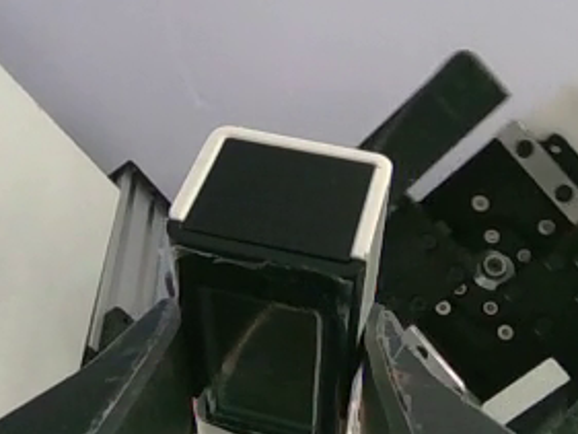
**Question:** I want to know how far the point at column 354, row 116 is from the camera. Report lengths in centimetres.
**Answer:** Somewhere near 82.5 cm.

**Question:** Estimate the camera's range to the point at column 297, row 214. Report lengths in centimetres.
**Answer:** 11.3 cm, roughly.

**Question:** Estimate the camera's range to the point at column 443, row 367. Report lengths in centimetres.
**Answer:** Approximately 28.8 cm.

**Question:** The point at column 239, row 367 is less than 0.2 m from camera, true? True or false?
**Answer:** True

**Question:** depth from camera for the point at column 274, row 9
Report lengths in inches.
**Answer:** It's 29.5 in away.

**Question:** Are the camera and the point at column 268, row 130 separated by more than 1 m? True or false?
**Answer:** False

